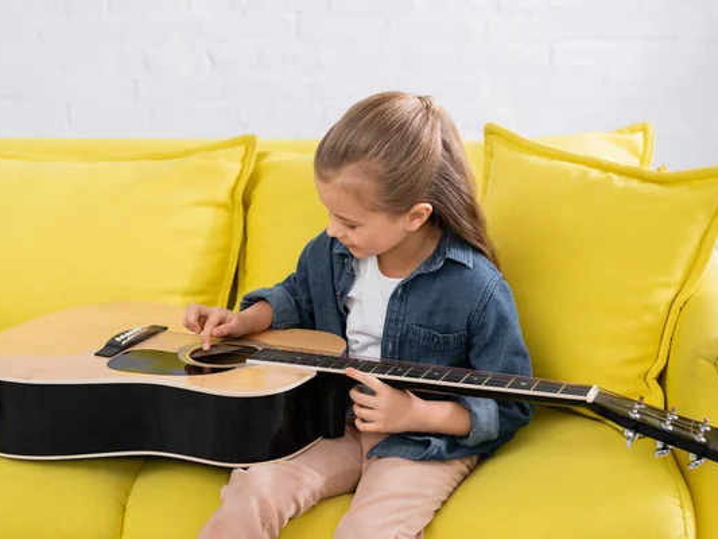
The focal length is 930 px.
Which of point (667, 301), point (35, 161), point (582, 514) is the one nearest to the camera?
point (582, 514)

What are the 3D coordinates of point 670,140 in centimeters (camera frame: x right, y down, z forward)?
(83, -35, 250)

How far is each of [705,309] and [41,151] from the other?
1.44 meters

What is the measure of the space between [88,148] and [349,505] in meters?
1.09

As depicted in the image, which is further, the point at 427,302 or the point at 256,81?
the point at 256,81

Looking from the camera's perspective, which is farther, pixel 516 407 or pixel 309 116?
pixel 309 116

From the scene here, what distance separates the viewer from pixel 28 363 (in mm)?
1509

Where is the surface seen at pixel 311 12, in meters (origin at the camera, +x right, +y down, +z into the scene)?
(-0.12, -0.68, 2.46)

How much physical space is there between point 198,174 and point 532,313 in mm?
755

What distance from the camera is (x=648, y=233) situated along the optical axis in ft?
5.03

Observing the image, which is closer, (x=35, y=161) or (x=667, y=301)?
(x=667, y=301)

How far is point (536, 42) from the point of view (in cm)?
242

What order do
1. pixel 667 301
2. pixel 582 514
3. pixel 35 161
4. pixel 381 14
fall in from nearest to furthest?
pixel 582 514 < pixel 667 301 < pixel 35 161 < pixel 381 14

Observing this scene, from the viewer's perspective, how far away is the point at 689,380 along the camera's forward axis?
1375 mm

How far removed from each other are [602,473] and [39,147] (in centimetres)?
142

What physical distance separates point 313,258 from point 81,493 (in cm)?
55

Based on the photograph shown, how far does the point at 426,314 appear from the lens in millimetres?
1497

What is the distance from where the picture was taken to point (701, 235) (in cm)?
151

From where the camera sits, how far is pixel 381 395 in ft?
4.45

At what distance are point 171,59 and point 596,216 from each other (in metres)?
1.40

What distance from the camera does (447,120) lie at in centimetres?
149

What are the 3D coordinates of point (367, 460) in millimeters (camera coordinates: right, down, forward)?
(13, 300, 1461)

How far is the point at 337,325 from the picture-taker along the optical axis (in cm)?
164
